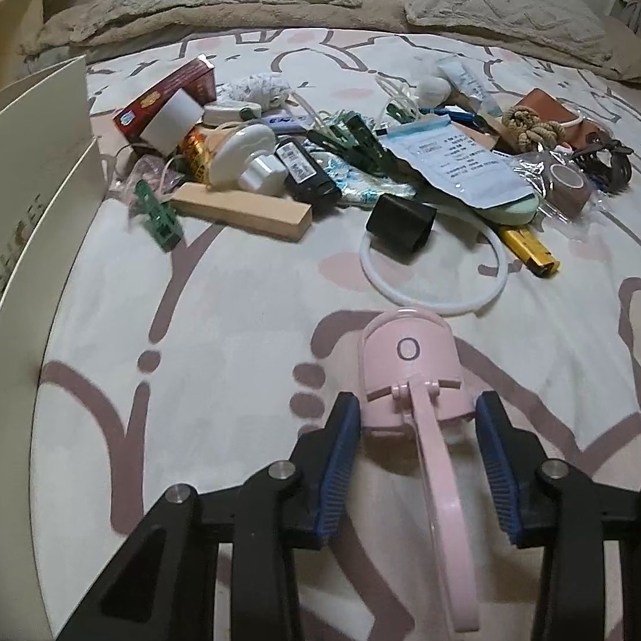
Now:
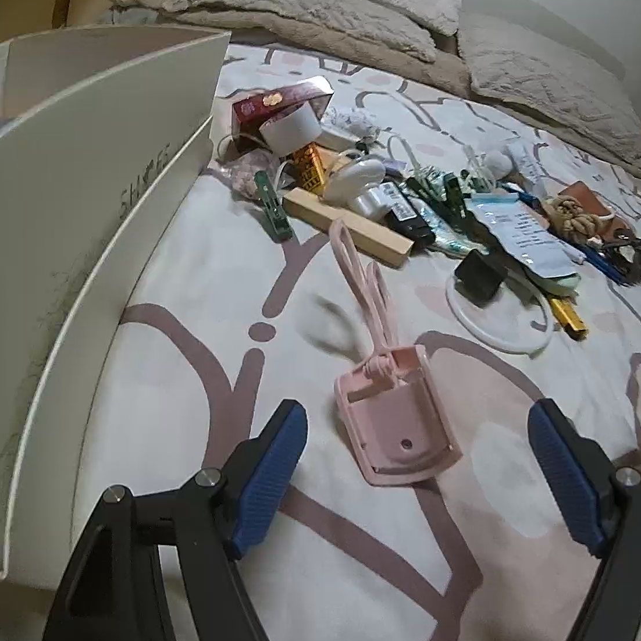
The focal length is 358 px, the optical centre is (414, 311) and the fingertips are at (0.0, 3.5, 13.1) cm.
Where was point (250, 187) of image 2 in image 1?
[137, 199]
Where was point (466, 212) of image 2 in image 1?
[383, 151]
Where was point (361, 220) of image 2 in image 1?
[251, 197]
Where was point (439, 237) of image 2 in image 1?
[348, 189]
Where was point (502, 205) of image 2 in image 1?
[429, 133]
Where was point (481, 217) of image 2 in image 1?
[400, 153]
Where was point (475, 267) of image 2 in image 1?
[389, 215]
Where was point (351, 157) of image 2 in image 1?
[230, 130]
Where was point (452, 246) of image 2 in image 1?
[365, 196]
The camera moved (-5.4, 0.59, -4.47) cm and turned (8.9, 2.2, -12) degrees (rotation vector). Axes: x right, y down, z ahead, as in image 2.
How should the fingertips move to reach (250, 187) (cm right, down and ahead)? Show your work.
Same point in image 1: (137, 199)
Lens distortion: too large to triangulate
Estimated depth: about 22.5 cm
Right of the camera: about -11.6 cm
Down from the camera: about -8.9 cm
Offset = (right, down, depth) - fingertips = (-11.6, -8.9, 22.5) - (0.0, 3.5, 13.1) = (-11.6, -12.4, 9.4) cm
Between the fingers? no
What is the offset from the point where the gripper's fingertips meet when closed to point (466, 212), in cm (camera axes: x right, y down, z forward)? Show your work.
Same point in image 1: (383, 151)
Lens distortion: small
Corrected for the turn = (383, 151) rotated by (-8.9, -2.2, 12) degrees = (398, 209)
Shift in x = 398 - 466 = -68 px
Pixels from centre = 398 - 414 = -16 px
Depth = (focal length * move right - pixels from centre * move ahead) / shift = (358 * (-5.4) - (-16) * (-4.47)) / (-68) = (-1933.2 - 71.52) / (-68) = -2004.72 / (-68) = 29.5 cm
Right of the camera: about 4.4 cm
Down from the camera: about -8.4 cm
Offset = (right, down, depth) - fingertips = (4.4, -8.4, 29.5) - (0.0, 3.5, 13.1) = (4.4, -11.9, 16.4) cm
Between the fingers? no
